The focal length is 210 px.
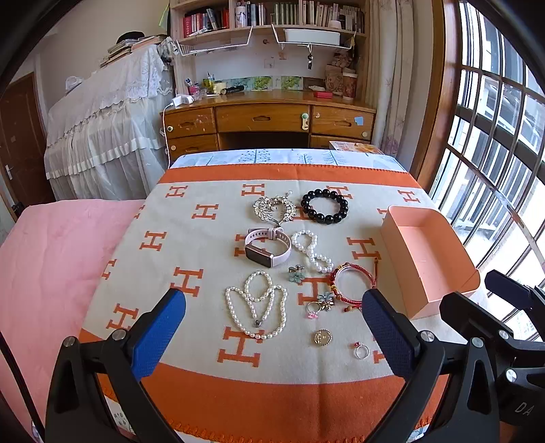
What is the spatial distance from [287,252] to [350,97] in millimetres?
1165

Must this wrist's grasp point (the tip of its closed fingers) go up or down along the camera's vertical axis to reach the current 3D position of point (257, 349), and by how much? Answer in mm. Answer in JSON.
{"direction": "down", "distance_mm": 95}

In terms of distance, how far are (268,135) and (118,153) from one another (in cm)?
95.6

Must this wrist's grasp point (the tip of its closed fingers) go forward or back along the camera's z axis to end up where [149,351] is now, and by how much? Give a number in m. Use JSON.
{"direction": "back", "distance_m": 0.066}

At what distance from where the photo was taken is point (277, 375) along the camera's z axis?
18.0cm

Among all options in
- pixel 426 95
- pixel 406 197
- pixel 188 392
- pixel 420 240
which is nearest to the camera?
pixel 188 392

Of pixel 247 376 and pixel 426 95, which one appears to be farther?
pixel 426 95

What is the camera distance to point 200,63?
1.12 metres

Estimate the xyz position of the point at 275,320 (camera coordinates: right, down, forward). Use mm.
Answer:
(5, 103, 227)

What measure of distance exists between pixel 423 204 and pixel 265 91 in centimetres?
124.2

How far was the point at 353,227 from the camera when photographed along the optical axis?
33.4 cm

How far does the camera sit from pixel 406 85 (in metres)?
0.66

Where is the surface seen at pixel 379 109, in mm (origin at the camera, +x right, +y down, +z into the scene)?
(549, -612, 822)

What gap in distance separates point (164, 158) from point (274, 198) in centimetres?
114.1

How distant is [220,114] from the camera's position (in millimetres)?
962

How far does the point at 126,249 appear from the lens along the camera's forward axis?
0.31m

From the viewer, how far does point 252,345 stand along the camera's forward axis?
0.21 metres

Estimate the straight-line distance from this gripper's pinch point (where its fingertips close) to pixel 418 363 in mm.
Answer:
98

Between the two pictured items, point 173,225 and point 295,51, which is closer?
point 173,225

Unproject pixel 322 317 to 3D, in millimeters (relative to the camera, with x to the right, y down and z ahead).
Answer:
(60, 102, 227)

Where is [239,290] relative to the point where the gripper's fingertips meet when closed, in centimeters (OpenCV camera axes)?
(-3.9, 4.0, 12.5)

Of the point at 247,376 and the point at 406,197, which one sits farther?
the point at 406,197

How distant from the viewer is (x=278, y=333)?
0.709 feet

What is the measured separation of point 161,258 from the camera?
29.6 cm

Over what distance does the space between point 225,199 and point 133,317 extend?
0.881 ft

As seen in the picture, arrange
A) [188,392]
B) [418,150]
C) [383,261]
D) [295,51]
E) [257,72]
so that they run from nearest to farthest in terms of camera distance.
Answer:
[188,392] → [383,261] → [418,150] → [295,51] → [257,72]

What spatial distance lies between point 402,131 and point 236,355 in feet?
3.82
